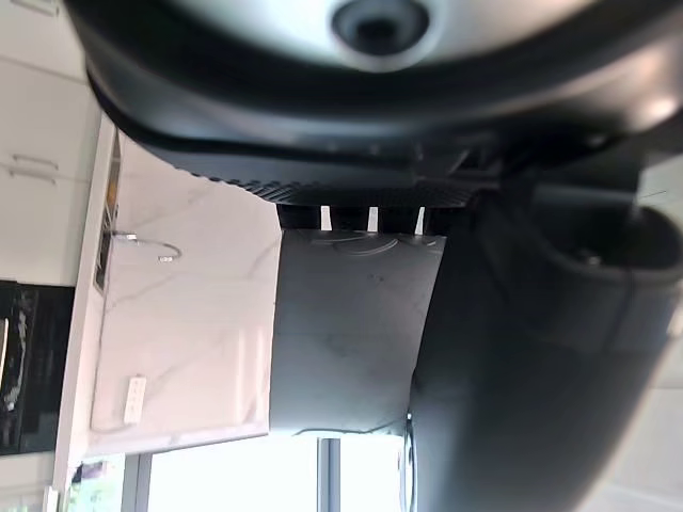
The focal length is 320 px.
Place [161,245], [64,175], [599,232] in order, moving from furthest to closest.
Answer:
1. [161,245]
2. [64,175]
3. [599,232]

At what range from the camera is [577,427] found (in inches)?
1.91

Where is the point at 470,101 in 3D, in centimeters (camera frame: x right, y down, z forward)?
(1.5, -2.3, 4.3)

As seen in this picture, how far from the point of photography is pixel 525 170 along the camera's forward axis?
48mm

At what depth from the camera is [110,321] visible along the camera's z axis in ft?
3.344

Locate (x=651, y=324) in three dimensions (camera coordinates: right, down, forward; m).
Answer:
(0.040, 0.007, 0.043)

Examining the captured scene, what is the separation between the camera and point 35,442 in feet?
2.655

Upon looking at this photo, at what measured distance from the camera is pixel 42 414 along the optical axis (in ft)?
2.704

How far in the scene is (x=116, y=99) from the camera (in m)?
0.047

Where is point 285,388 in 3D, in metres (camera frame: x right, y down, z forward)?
(-0.019, 0.032, 0.087)

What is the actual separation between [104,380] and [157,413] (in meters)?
0.192

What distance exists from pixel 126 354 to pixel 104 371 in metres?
0.073

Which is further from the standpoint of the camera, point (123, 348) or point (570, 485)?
point (123, 348)

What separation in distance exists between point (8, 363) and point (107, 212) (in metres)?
0.469

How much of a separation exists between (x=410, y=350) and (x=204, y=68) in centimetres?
7.0

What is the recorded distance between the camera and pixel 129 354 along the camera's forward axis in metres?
1.034

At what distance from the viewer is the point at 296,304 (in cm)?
8.8

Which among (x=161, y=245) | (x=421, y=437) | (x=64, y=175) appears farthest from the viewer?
(x=161, y=245)

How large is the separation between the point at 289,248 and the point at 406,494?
0.228 feet

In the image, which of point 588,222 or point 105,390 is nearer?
point 588,222

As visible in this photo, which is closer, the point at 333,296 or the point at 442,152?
the point at 442,152

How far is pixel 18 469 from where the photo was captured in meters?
0.783

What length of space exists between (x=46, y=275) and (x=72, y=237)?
121 mm
